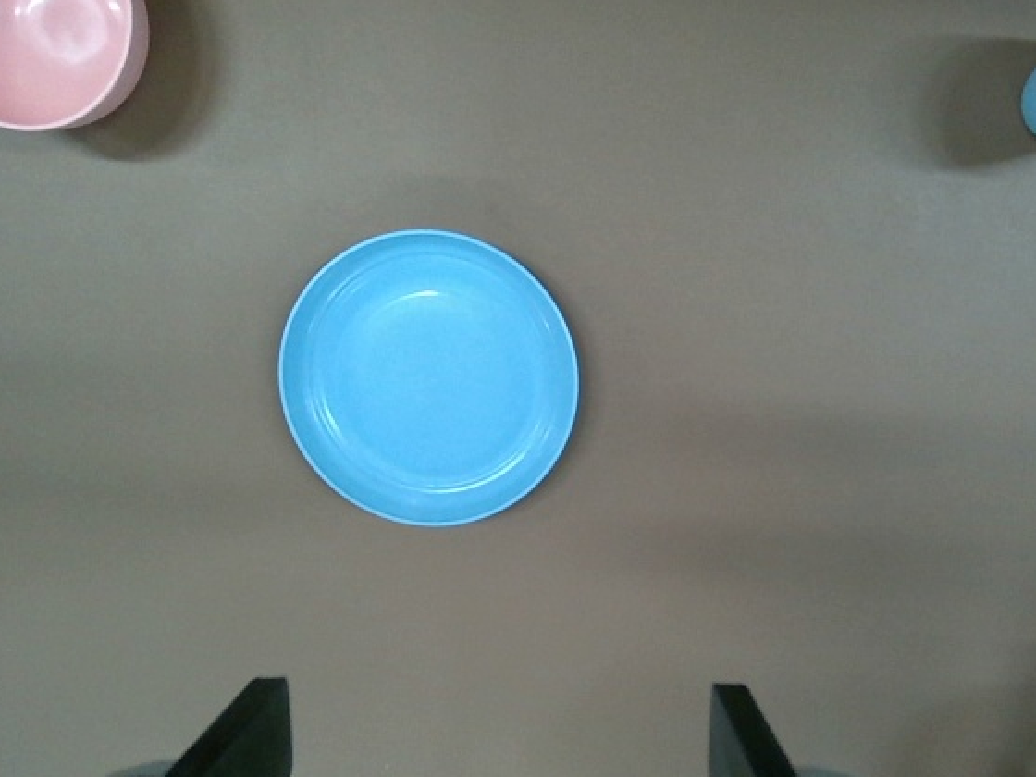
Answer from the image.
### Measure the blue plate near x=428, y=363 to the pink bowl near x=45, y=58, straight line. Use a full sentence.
The direct distance between the blue plate near x=428, y=363 and the pink bowl near x=45, y=58 works out to 11.7 in.

